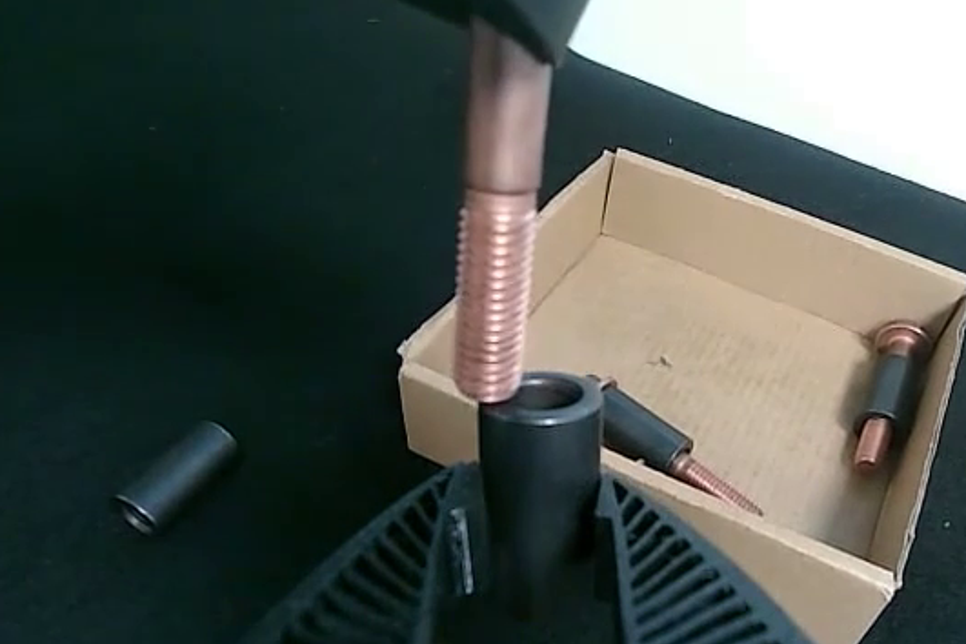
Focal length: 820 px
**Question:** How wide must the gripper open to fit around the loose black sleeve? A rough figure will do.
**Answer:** 16 millimeters

